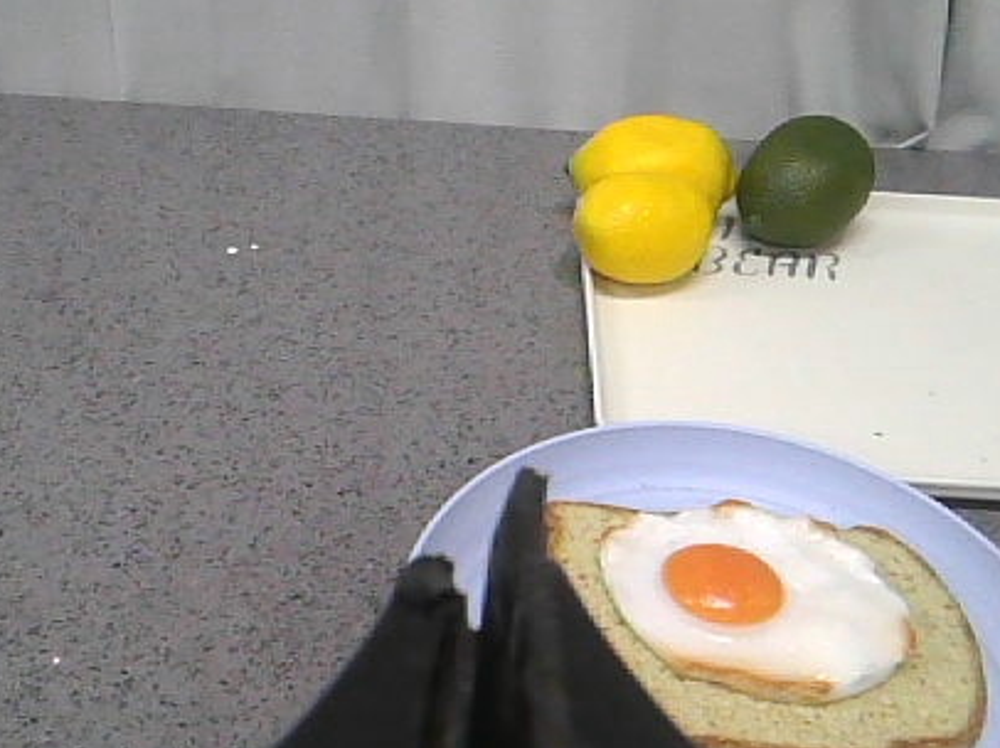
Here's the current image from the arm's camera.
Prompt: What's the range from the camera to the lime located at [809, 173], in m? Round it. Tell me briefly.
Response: In this image, the depth of the lime located at [809, 173] is roughly 0.63 m.

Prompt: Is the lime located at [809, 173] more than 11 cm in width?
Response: No

